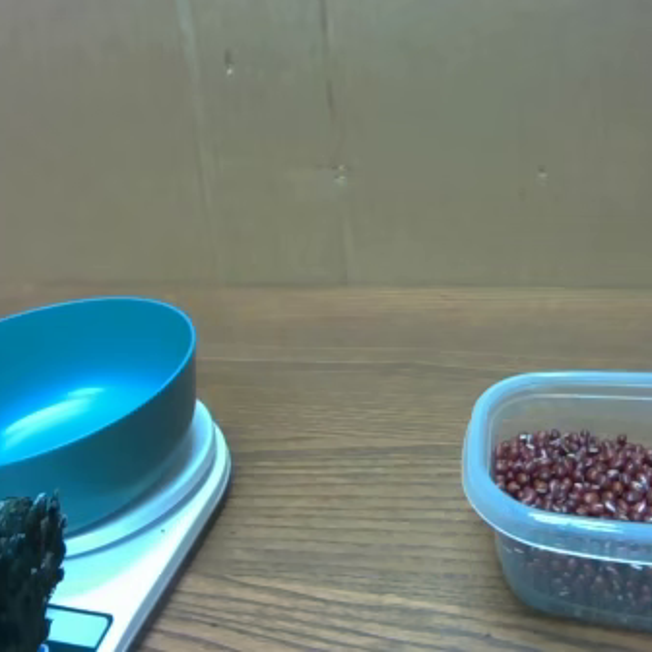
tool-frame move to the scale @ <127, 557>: 124 mm to the left, then 177 mm down, then 159 mm forward.
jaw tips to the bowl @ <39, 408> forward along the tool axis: 257 mm.
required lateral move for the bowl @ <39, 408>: Left.
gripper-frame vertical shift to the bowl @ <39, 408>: 155 mm down.
